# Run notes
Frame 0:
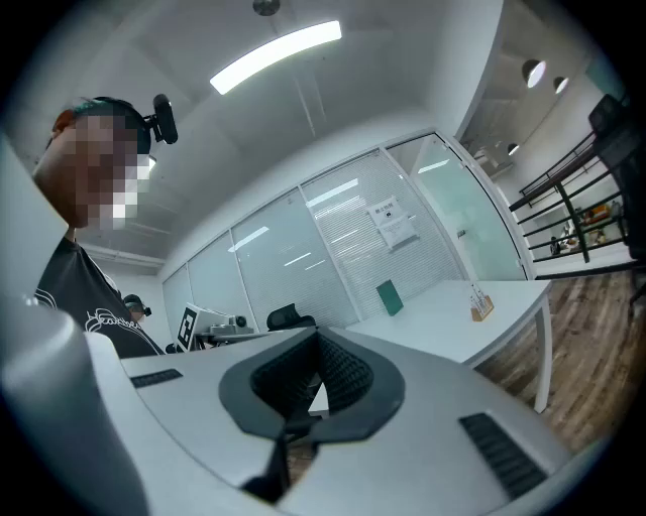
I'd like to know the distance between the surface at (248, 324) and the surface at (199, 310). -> Approx. 1.78 metres
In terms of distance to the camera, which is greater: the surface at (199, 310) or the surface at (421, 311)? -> The surface at (421, 311)
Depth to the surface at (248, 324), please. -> Approx. 1.62 metres
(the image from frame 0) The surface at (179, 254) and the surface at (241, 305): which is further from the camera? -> The surface at (179, 254)
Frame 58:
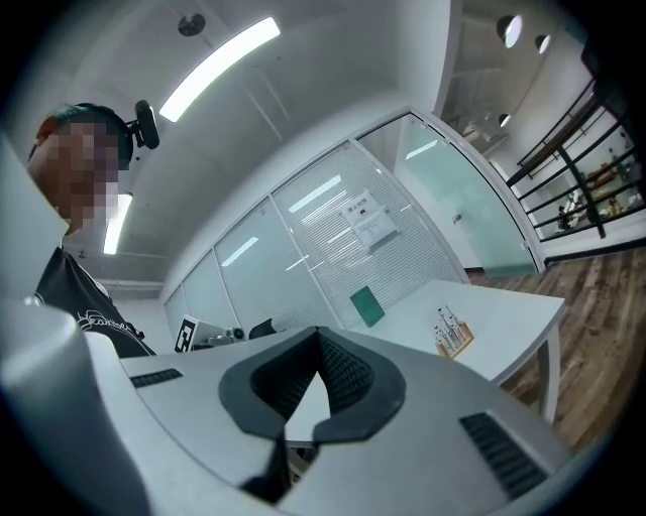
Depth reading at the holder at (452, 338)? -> Approx. 0.31 metres
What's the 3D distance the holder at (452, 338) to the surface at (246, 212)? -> Approx. 2.04 metres
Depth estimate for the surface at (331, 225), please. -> Approx. 1.41 metres
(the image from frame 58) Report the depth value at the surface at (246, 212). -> Approx. 1.72 metres
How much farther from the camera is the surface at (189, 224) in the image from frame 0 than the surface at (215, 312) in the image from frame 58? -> 0.45 metres
